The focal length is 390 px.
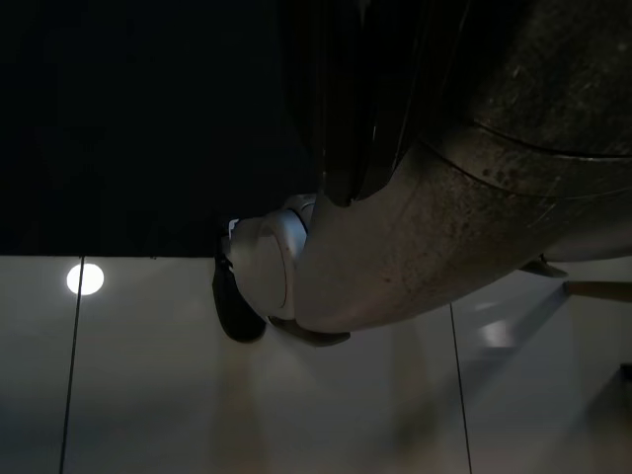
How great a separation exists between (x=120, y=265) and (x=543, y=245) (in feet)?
1.72

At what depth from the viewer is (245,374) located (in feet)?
1.77

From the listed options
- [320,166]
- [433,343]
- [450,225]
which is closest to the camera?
[320,166]

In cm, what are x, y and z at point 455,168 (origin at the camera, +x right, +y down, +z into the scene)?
(3.6, -1.9, 9.9)

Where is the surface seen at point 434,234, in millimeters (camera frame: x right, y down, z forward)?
(36, -3, 118)

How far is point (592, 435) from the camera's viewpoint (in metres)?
0.77

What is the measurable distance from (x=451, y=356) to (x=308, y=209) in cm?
51.2

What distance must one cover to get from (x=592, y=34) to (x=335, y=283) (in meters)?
0.13

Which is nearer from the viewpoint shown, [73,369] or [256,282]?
[256,282]

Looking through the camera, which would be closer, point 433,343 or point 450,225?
point 450,225

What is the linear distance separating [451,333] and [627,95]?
2.079 ft

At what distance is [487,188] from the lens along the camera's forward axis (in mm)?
99

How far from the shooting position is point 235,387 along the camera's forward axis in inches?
20.93

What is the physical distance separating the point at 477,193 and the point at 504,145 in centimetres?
1.4

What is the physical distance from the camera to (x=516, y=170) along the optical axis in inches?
3.72

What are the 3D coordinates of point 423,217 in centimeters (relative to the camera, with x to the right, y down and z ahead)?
(3.2, -0.8, 11.7)

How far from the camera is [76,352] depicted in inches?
19.24

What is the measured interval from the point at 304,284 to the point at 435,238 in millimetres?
101

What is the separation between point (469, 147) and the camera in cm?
9.5

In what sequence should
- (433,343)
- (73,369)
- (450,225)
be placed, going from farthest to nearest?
(433,343) > (73,369) > (450,225)

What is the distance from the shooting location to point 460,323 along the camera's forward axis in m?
0.67

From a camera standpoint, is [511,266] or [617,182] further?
[511,266]

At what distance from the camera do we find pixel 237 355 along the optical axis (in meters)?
0.54
